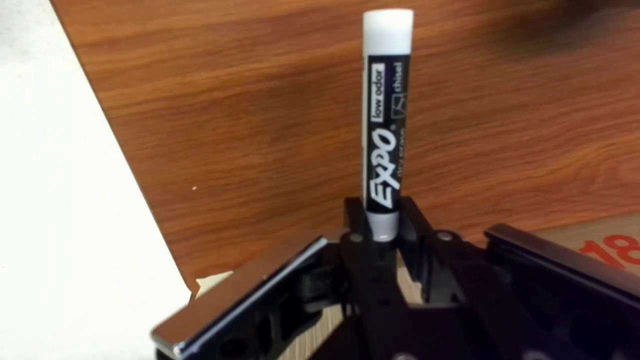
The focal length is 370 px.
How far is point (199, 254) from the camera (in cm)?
26.2
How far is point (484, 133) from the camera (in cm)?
23.4
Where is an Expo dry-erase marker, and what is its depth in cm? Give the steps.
Position in the image: (386, 125)
Endpoints: (362, 126), (405, 126)
Size in the image = 405 − 362 = 43 px
Real size ≈ 1.6 cm
Distance = focal length × real size / size in the image = 370 × 1.6 / 43 = 13.8 cm
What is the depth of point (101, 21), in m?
0.188
